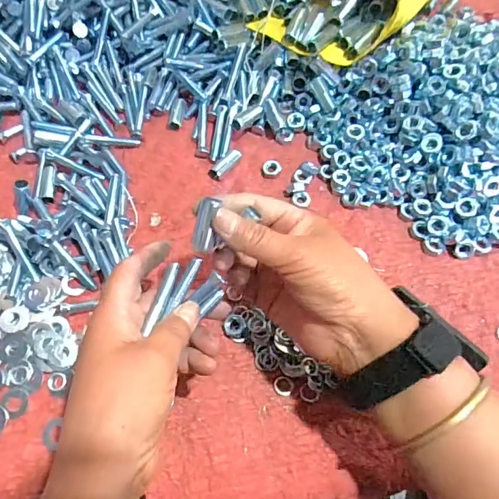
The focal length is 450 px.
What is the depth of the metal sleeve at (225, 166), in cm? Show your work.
Endpoints: (211, 177), (239, 151)
Real span ≈ 3.6 cm
Span in the image = √((239 − 211)² + (177 − 151)²) = 38 px
Depth = focal length × real span ÷ span in the image = 450 × 3.6 ÷ 38 = 42.6 cm
